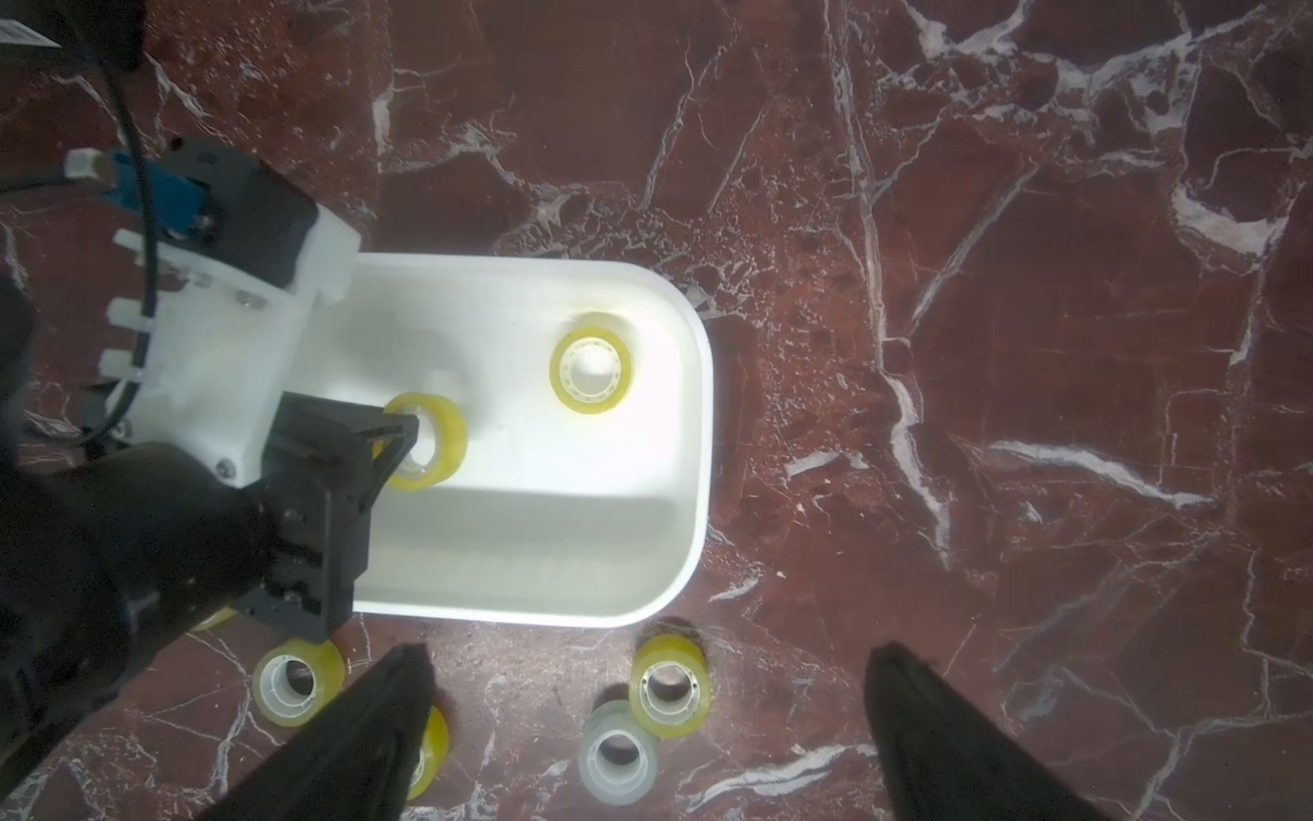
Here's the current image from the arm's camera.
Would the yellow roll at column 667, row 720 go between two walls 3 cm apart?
No
